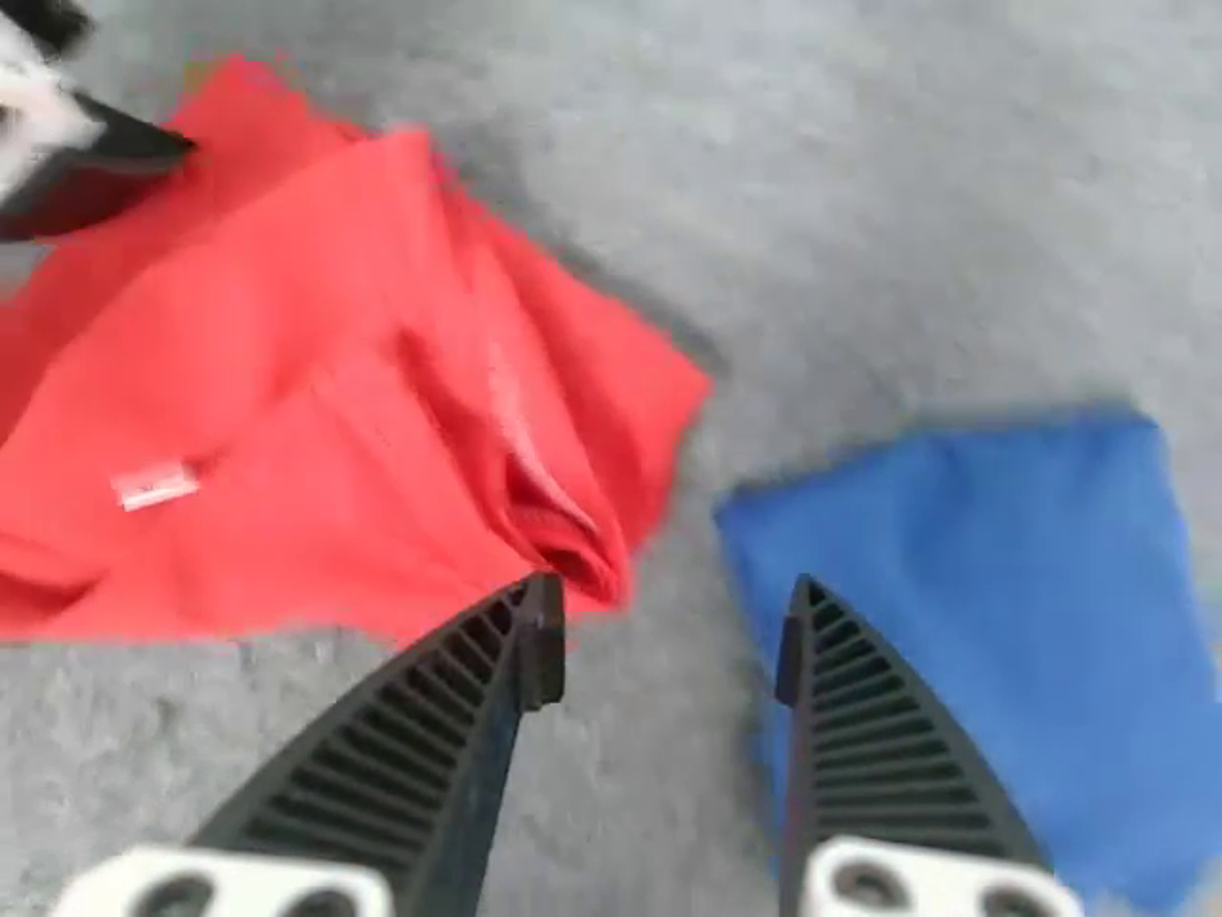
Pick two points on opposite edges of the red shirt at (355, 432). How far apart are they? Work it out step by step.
True size ≈ 14.0 cm
Edge pixels: (355, 128), (355, 627)
Size in pixels = 627 - 128 = 499 px
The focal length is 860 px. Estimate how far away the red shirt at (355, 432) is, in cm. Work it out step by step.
Depth = focal length * true size / size in pixels = 860 * 14.0 / 499 = 24.1 cm
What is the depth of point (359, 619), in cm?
23.5
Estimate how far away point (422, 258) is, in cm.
21.6
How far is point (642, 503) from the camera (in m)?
0.248
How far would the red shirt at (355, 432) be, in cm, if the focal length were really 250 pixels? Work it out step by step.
Depth = focal length * true size / size in pixels = 250 * 14.0 / 499 = 7.0 cm
